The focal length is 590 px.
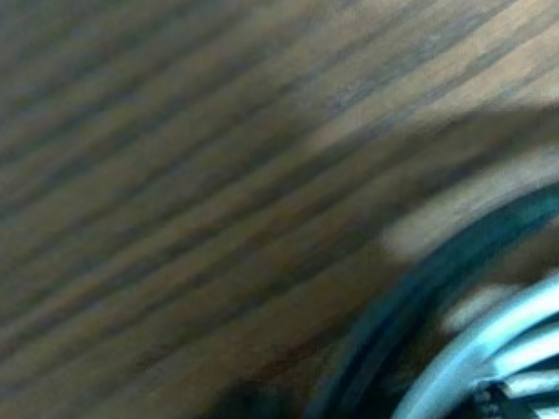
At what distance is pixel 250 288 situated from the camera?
10.0cm

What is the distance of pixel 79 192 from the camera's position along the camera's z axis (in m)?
0.10

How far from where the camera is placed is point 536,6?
0.10 meters

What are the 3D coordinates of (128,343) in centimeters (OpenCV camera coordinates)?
(-2.4, 2.2, 10.1)

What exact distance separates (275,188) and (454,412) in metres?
0.05

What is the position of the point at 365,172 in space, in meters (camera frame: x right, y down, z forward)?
(0.015, -0.006, 0.098)

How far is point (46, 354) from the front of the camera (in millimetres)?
102

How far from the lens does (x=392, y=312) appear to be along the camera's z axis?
99mm

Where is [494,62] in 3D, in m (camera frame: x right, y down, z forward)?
(0.037, -0.025, 0.097)

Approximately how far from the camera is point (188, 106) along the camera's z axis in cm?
9.8

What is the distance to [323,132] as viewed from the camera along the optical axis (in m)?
0.10

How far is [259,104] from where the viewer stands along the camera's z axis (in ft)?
0.32

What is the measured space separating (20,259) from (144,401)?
0.03 meters

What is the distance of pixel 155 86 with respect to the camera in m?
0.10

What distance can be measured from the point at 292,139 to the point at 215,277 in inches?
1.02

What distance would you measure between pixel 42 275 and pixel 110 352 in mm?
16

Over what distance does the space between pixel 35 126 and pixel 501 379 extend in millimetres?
84

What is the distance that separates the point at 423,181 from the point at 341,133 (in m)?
0.02
